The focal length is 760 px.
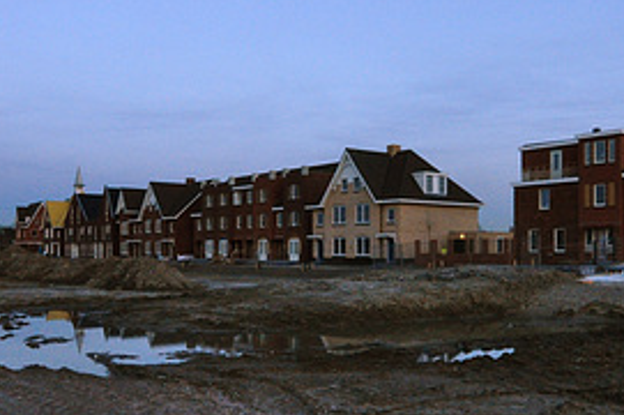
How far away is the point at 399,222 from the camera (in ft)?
186

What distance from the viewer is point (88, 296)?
33.4 m

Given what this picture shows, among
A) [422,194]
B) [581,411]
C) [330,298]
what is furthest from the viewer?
[422,194]

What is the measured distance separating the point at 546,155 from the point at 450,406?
137 ft

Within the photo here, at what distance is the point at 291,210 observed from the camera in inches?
2683

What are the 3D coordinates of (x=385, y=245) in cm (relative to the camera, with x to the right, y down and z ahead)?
(571, 298, 5739)

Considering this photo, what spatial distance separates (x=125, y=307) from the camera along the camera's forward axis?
1050 inches

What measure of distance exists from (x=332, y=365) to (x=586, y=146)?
36710 mm

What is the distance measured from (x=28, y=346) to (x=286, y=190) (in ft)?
174

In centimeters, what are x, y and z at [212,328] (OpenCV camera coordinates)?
(-266, 331, 2050)

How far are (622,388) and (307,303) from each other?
14.8m

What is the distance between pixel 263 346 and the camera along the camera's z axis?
55.0 ft

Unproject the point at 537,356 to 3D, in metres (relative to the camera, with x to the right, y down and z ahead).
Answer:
(4.44, 2.93, 14.48)

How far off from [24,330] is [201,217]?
6001 cm

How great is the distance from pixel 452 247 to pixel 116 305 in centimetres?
3580

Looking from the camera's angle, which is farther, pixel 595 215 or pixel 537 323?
pixel 595 215

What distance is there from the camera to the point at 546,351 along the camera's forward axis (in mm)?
15083

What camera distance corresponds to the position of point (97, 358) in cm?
1495

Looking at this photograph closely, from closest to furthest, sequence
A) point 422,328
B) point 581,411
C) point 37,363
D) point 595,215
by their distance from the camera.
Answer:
point 581,411, point 37,363, point 422,328, point 595,215

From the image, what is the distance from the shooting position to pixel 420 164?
2363 inches

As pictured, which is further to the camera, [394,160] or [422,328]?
[394,160]

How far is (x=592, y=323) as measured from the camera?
2009 cm
